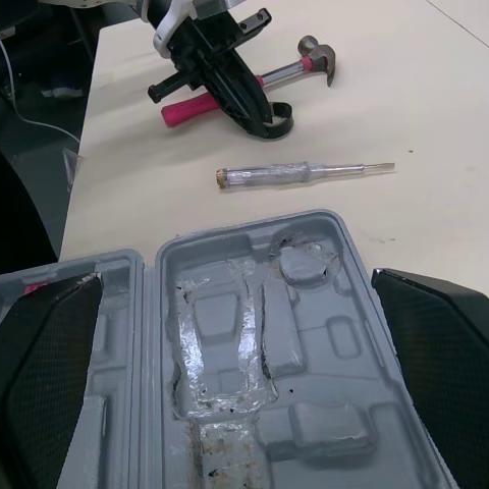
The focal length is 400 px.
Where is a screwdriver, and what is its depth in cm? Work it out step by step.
Pixel: (305, 172)
Opposite edges: (217, 179), (394, 165)
Size in pixels = √((394 − 217)² + (179 − 165)²) = 178 px
Real size ≈ 13.0 cm
Distance = focal length × real size ÷ size in pixels = 400 × 13.0 ÷ 178 = 29.2 cm
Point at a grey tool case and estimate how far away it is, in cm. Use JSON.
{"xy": [243, 367], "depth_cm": 21.0}
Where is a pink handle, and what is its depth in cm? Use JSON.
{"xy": [178, 112], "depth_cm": 38.0}
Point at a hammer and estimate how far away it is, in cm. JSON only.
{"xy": [318, 60], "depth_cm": 37.9}
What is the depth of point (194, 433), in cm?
19.2
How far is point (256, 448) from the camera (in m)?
0.183
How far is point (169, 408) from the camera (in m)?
0.201
